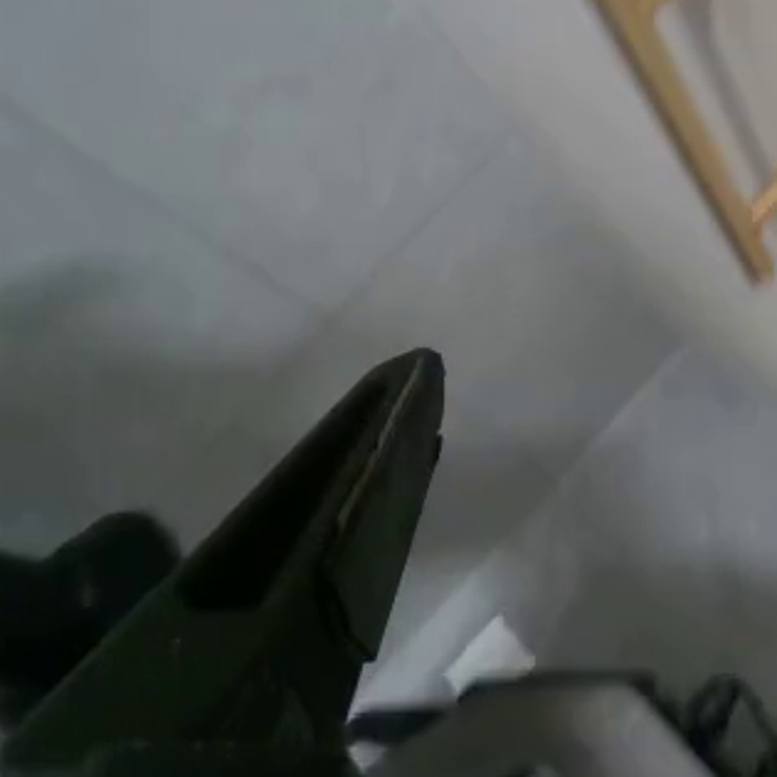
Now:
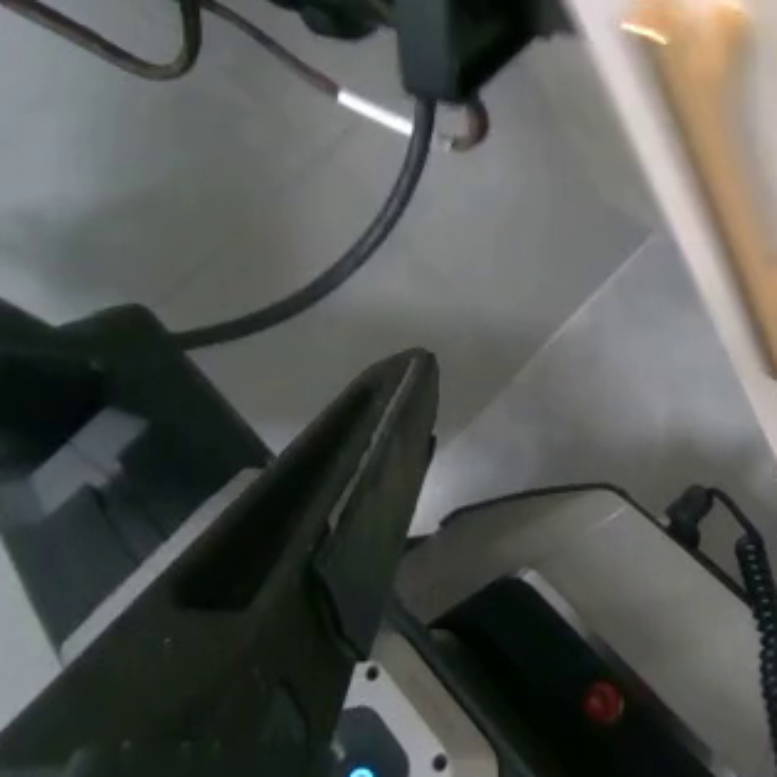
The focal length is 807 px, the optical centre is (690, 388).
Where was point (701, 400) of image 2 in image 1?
[742, 527]
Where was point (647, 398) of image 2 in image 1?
[688, 518]
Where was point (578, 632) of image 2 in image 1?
out of view
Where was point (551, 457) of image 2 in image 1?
[593, 572]
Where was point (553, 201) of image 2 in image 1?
[585, 324]
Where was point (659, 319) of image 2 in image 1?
[701, 433]
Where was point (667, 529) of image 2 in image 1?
[686, 730]
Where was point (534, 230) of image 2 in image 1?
[566, 353]
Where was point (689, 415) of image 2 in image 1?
[730, 542]
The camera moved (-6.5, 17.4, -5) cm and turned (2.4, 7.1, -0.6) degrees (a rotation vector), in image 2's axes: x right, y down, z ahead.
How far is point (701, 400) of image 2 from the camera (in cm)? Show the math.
In image 1: (742, 527)
Lens distortion: small
Without the rotation = (742, 527) rotated by (-2.4, -7.1, 0.6) degrees = (640, 562)
Disparity in y = 562 − 400 = 162 px
Pixels from centre = 562 − 388 = 174 px
Depth = (focal length × move down − pixels from centre × move ahead) ÷ disparity = (807 × 17.4 − 174 × (-5)) ÷ 162 = (14041.8 − (-870)) ÷ 162 = 14911.8 ÷ 162 = 92.0 cm
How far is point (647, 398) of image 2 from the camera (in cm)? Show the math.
In image 1: (688, 518)
Lens distortion: small
Without the rotation = (688, 518) rotated by (-2.4, -7.1, 0.6) degrees = (585, 554)
Disparity in y = 554 − 398 = 156 px
Pixels from centre = 554 − 388 = 166 px
Depth = (focal length × move down − pixels from centre × move ahead) ÷ disparity = (807 × 17.4 − 166 × (-5)) ÷ 156 = (14041.8 − (-830)) ÷ 156 = 14871.8 ÷ 156 = 95.3 cm
